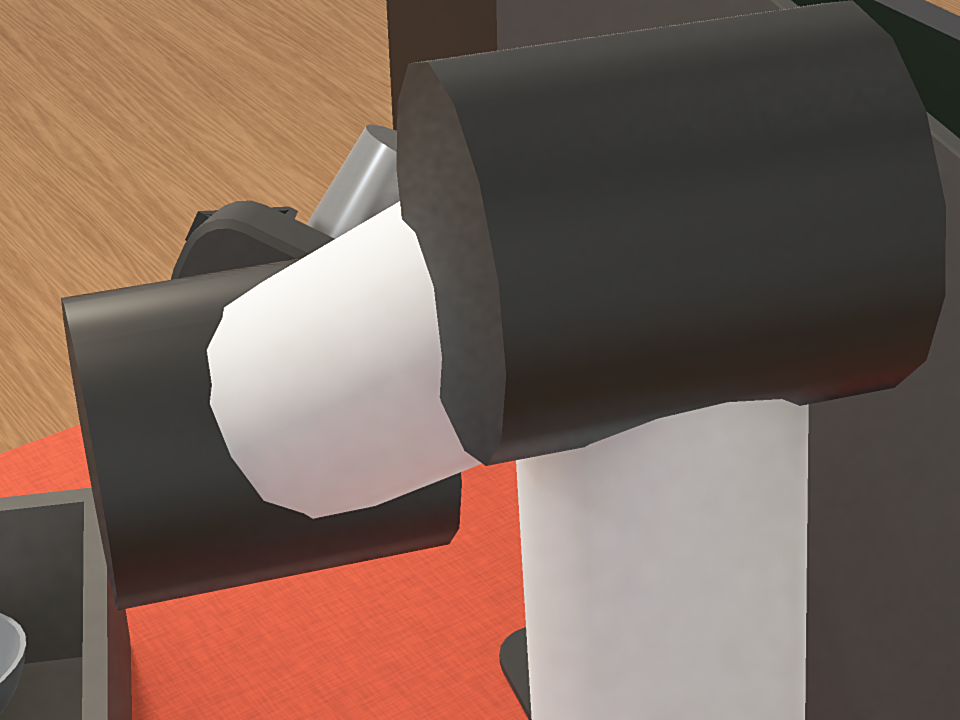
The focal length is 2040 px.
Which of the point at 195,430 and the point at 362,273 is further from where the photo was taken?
the point at 195,430

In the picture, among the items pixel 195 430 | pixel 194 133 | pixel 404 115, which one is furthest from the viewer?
pixel 194 133

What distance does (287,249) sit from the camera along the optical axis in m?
0.787

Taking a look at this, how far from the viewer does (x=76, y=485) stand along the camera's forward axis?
1.392 meters

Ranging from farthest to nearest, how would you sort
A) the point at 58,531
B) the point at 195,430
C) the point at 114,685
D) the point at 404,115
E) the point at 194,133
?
the point at 194,133
the point at 58,531
the point at 114,685
the point at 195,430
the point at 404,115

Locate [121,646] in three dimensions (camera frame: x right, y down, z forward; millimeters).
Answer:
(-207, 165, 1174)

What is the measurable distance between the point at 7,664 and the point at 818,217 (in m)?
0.787

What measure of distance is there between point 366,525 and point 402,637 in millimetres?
627

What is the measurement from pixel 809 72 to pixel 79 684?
2.768 ft

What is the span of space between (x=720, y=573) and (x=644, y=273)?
0.310 feet

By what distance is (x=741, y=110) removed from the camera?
0.475 meters

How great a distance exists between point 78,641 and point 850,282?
0.844m

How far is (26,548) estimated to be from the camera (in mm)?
1189

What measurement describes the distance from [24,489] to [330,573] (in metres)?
0.235

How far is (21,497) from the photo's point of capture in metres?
1.181

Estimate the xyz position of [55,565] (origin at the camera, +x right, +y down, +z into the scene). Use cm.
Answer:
(-25.0, 12.1, 119.9)

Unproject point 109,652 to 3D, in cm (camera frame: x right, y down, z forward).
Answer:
(-19.7, 15.5, 108.2)

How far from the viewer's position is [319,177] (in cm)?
366.9

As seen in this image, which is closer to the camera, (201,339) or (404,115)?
(404,115)

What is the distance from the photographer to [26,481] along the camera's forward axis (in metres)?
1.397

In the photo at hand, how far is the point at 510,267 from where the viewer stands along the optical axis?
45.7 cm

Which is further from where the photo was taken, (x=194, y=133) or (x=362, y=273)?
(x=194, y=133)

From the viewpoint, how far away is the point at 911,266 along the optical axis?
1.584 feet
